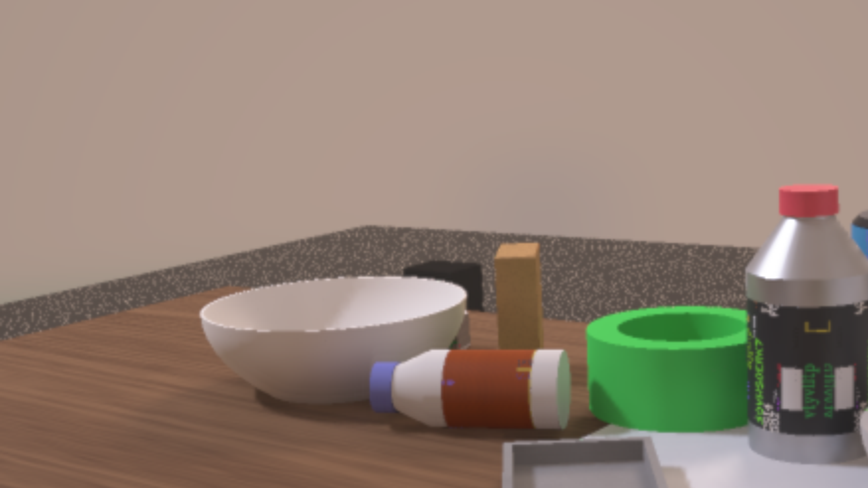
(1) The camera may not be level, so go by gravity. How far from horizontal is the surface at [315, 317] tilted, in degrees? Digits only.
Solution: 59
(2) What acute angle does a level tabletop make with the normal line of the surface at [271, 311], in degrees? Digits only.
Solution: 21
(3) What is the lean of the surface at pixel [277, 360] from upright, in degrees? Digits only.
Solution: 25
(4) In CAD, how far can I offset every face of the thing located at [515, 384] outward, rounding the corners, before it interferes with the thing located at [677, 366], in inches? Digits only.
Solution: 0.4
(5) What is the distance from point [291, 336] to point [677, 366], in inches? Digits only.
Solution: 9.2
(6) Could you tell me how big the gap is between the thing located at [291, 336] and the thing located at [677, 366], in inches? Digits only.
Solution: 3.7
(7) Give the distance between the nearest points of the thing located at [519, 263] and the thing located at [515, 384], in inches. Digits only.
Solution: 2.6
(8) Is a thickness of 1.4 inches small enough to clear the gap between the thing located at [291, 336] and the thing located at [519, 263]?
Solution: no
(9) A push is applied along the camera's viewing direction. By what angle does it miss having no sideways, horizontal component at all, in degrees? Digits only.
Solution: 81
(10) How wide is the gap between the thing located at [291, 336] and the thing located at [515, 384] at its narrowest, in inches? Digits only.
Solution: 0.5
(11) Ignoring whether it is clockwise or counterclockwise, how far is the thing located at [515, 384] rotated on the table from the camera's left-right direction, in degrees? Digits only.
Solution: 15
